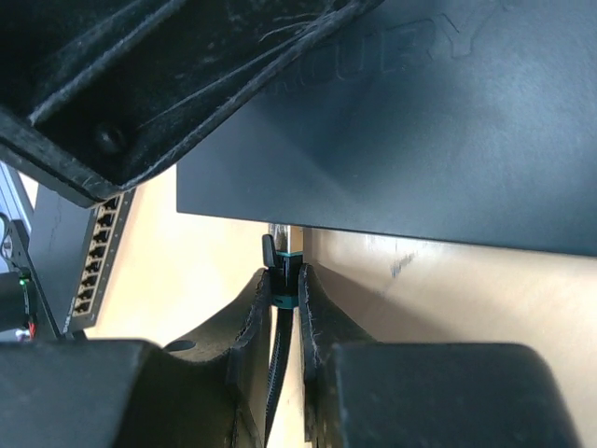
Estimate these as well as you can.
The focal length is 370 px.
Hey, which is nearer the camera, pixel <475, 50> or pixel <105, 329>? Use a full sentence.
In this photo, of pixel <475, 50> and pixel <105, 329>, the one closer to the camera is pixel <475, 50>.
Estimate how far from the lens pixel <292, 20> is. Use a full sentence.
Pixel <292, 20> appears at a camera distance of 8.1 cm.
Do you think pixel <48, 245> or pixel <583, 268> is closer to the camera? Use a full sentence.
Between pixel <583, 268> and pixel <48, 245>, the nearer to the camera turns out to be pixel <583, 268>.
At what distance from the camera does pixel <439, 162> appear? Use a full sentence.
In camera coordinates, pixel <439, 162> has a depth of 9.5 cm.
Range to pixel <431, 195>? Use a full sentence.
The image puts pixel <431, 195> at a depth of 9.7 cm.
